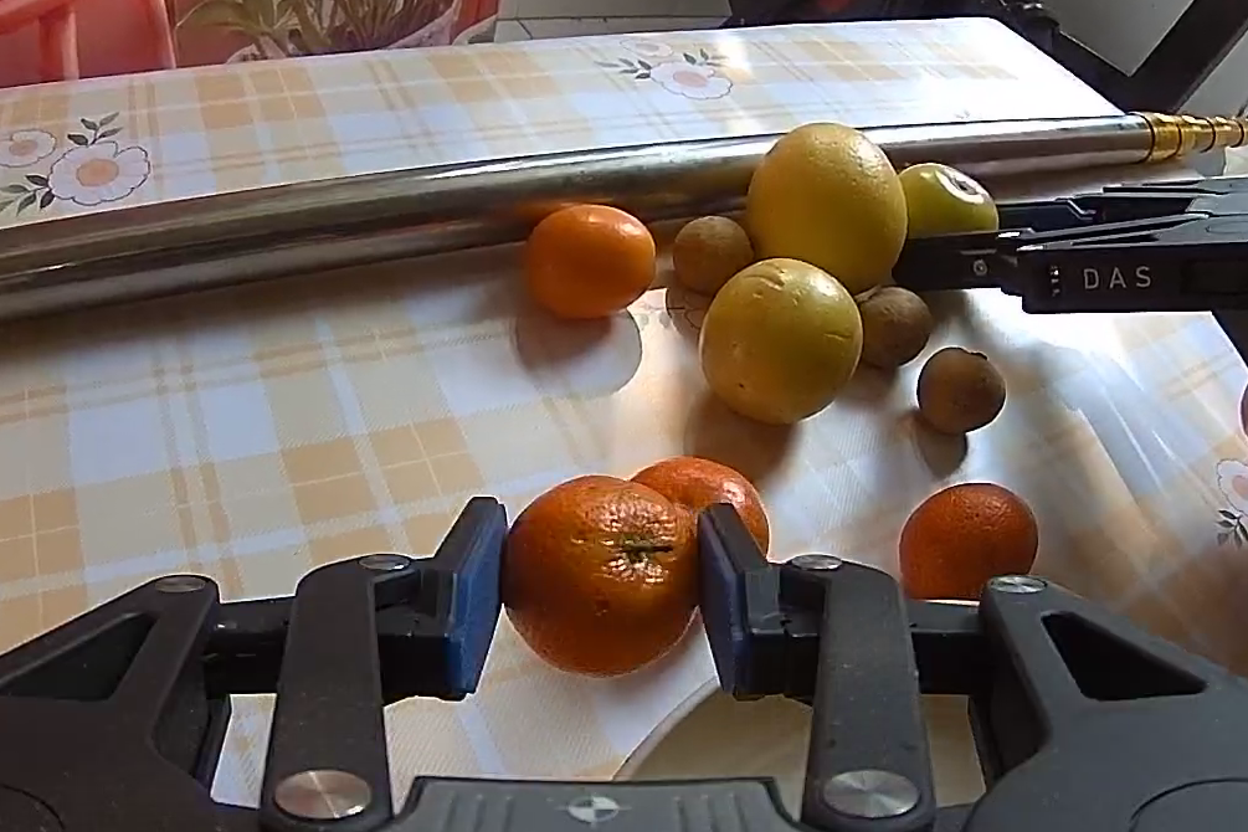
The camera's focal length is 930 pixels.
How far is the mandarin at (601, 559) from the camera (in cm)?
14.5
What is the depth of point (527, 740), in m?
0.185
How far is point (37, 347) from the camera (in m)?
0.231
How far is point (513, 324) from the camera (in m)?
0.280
